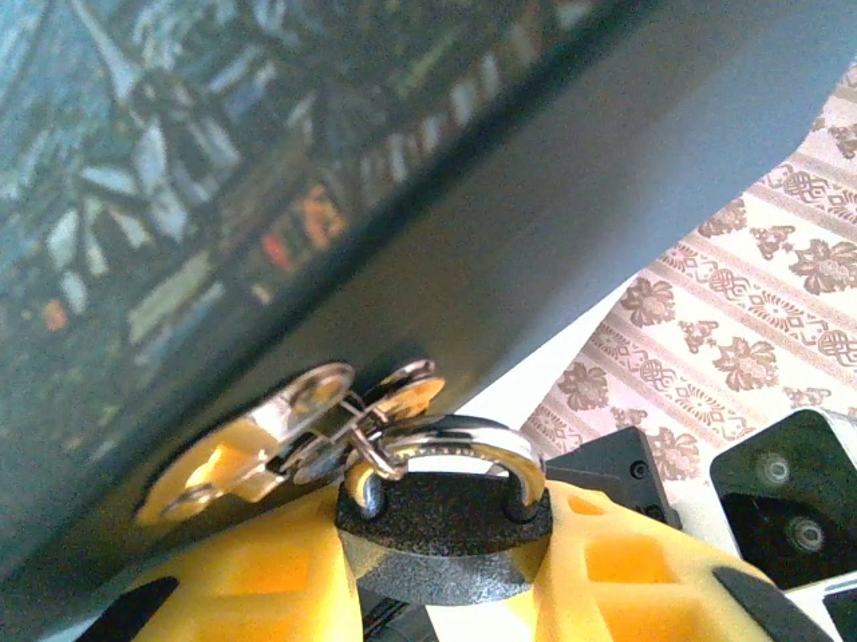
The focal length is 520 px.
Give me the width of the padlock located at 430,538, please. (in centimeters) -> About 3.2 centimeters.
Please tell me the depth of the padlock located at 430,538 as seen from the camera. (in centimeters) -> About 7.2 centimeters.
